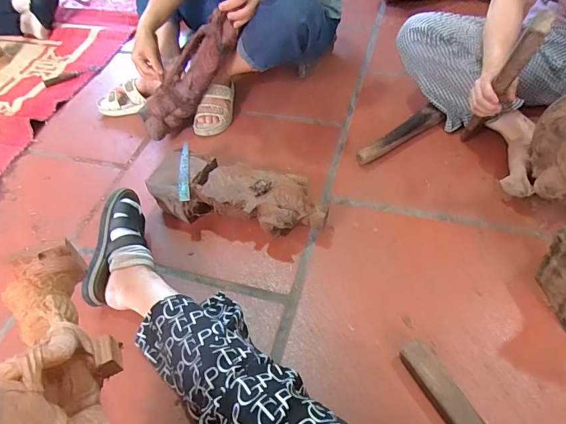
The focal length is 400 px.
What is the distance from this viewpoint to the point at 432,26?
89.2 cm

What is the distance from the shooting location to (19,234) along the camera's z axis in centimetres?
90.0

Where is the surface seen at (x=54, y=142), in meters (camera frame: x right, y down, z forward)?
(-0.628, -0.192, 1.086)

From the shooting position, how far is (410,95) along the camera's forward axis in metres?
1.08

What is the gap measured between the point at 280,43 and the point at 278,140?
0.26 meters

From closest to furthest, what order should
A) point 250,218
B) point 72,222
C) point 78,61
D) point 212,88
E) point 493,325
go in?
point 493,325, point 250,218, point 72,222, point 212,88, point 78,61

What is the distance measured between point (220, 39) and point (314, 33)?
225 millimetres

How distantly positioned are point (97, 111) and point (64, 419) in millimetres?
949

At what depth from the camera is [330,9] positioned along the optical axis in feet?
3.38

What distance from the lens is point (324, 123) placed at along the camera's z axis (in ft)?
3.46

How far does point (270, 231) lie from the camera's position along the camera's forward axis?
781 mm

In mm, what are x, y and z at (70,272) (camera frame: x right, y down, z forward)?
(-324, 92, 605)

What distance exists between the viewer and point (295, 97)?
1121 mm

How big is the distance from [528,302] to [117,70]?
1.30 meters

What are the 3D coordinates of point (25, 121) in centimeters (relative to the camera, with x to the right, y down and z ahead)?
(-72.8, -25.7, 111.7)

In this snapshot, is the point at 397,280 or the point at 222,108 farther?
the point at 222,108

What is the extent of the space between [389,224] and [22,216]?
84.7cm

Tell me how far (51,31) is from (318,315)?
1507 millimetres

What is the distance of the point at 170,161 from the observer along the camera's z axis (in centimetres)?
86.4

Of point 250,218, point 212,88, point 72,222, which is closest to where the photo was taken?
point 250,218

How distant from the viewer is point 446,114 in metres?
0.96

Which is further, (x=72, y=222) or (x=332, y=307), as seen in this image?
(x=72, y=222)

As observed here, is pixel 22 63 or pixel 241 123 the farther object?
pixel 22 63
